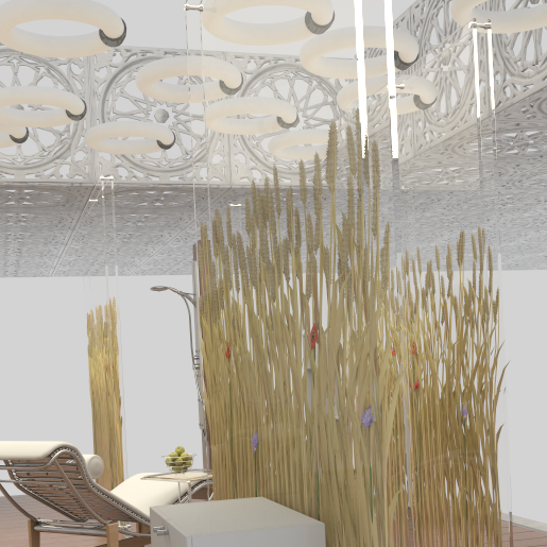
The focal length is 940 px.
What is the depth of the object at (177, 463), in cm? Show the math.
Edge pixels: (164, 461), (193, 461)
True size ≈ 16.4 cm
Size in pixels = 193 − 164 = 29 px
Depth = focal length × true size / size in pixels = 940 × 16.4 / 29 = 531.6 cm
